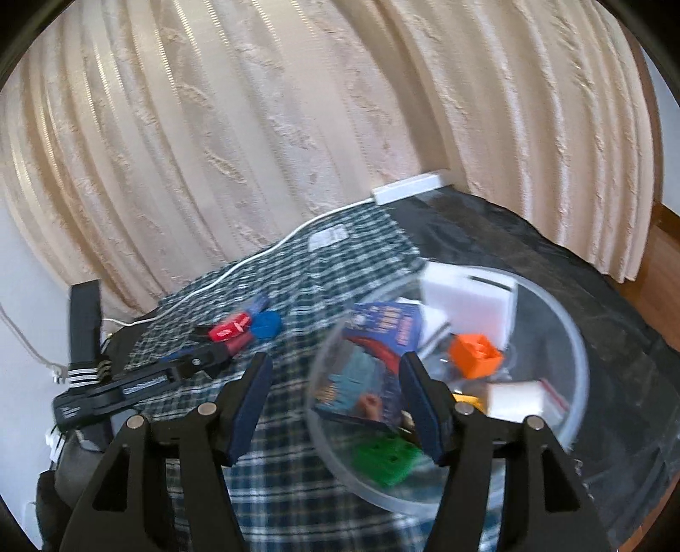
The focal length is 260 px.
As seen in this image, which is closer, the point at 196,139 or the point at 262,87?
the point at 262,87

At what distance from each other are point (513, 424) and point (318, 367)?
0.175 meters

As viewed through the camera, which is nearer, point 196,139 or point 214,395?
point 214,395

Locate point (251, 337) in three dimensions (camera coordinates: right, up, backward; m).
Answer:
(-0.113, -0.064, -0.336)

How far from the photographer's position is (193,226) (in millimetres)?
525

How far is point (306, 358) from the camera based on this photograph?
0.279 meters

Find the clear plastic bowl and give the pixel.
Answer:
(573, 407)

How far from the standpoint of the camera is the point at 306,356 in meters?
0.281

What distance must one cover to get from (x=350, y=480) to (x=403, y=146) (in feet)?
1.956

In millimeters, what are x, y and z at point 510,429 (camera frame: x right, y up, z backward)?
(58, -46, -63)

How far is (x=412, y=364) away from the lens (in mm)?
101

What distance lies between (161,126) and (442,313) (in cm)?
62.4

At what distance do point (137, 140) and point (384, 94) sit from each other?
21.42 inches

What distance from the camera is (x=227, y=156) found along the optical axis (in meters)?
0.463

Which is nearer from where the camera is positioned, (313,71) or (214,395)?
(214,395)

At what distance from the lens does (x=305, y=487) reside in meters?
0.163

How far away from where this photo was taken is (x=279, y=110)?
411mm

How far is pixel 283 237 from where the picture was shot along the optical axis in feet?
1.982
